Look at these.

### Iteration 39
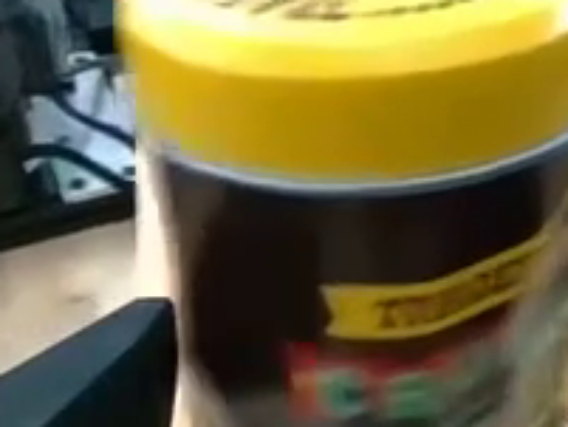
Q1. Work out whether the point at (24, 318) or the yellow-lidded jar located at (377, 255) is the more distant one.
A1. point at (24, 318)

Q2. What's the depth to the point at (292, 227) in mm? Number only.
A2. 84


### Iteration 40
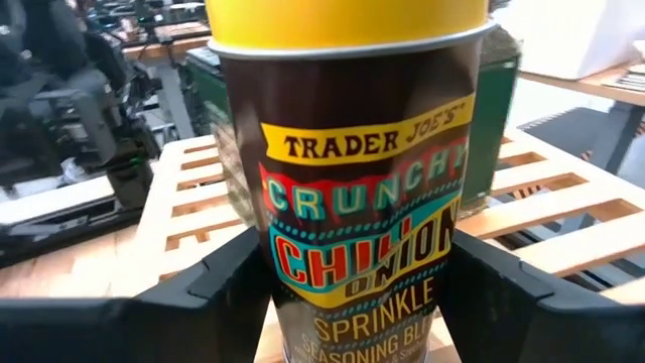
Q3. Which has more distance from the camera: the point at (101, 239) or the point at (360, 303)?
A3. point at (101, 239)

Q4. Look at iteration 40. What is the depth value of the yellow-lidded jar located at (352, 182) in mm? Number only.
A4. 62

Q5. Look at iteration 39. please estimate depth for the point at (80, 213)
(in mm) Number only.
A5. 527

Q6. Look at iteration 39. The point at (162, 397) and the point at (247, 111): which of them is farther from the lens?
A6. point at (162, 397)

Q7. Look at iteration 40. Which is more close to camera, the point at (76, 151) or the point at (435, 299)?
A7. point at (435, 299)

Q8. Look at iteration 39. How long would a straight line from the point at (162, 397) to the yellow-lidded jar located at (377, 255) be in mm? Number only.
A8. 31

